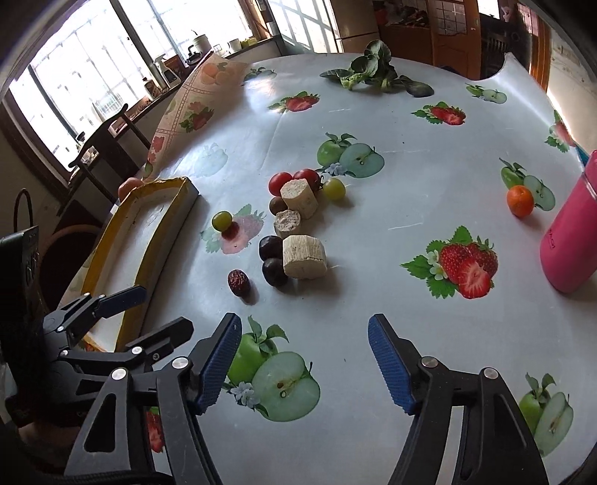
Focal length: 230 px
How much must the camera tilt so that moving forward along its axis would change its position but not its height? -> 50°
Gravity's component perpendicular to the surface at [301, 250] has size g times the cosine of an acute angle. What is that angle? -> 10°
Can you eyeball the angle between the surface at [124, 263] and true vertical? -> 86°
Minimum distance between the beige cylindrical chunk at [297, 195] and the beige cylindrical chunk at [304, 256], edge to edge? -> 2 in
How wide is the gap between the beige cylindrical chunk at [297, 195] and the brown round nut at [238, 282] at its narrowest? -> 3 in
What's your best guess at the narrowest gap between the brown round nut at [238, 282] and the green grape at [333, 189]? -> 5 in
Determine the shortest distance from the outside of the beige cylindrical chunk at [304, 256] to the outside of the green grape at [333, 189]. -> 3 in
